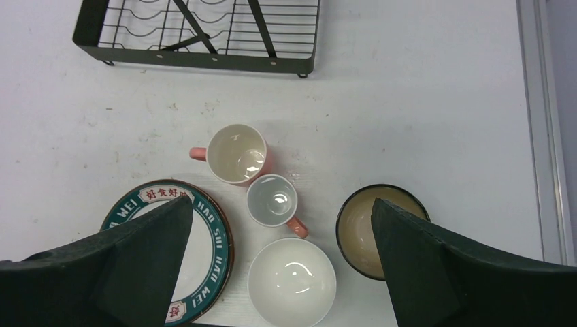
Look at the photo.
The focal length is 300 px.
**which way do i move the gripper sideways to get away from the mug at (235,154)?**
right

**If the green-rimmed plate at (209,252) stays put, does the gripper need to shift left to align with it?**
yes

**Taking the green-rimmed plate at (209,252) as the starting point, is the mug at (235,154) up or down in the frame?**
up

